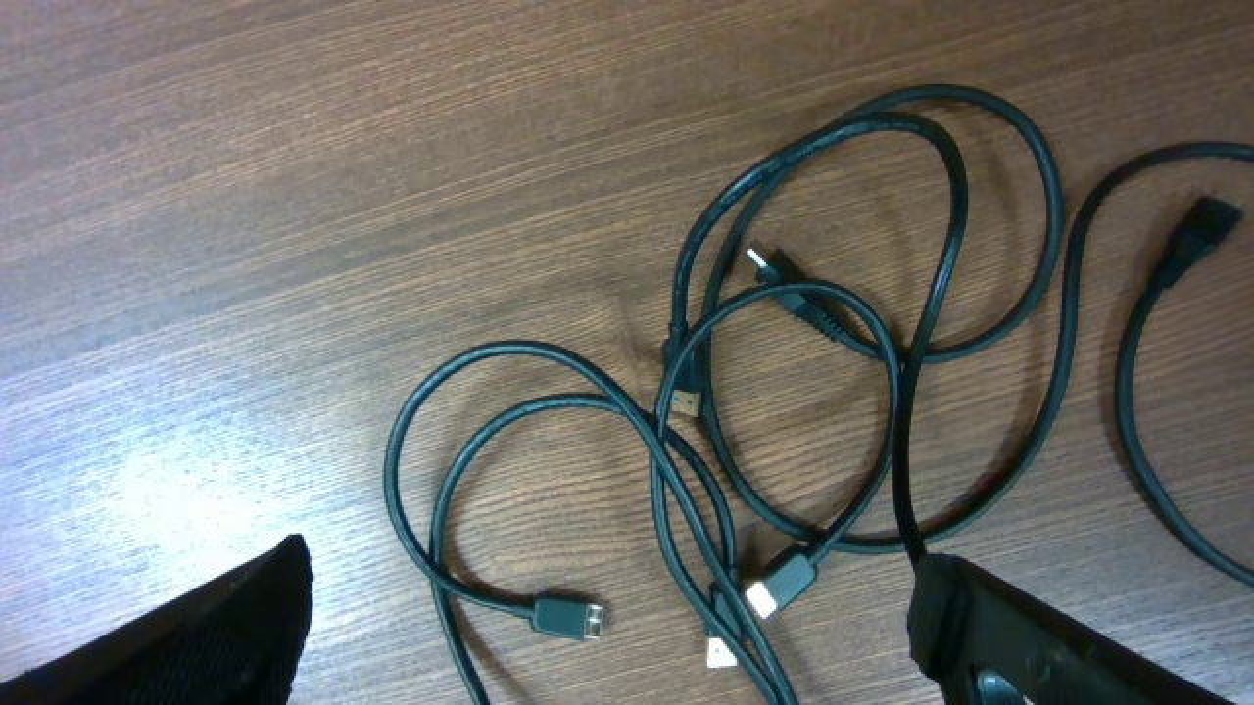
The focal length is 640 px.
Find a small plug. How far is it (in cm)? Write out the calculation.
Pixel: (569, 617)
Endpoints: (534, 612), (602, 623)
Size in the image = √((602 − 534)² + (623 − 612)²) = 69 px
Actual size ≈ 2.6 cm
Depth = focal length × actual size ÷ size in the image = 640 × 2.6 ÷ 69 = 24.1 cm
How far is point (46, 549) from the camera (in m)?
0.269
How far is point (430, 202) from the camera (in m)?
0.281
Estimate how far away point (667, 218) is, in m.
0.272
